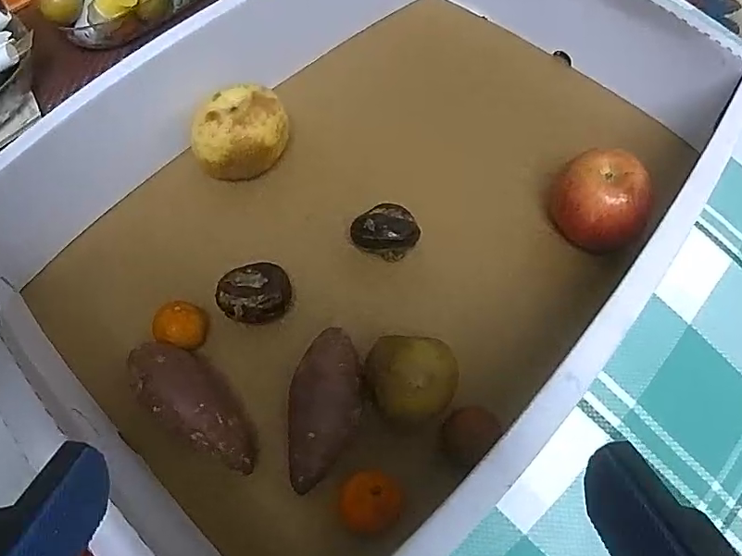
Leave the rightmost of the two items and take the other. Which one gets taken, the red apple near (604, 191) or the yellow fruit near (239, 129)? The yellow fruit
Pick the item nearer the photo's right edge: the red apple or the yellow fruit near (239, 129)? The red apple
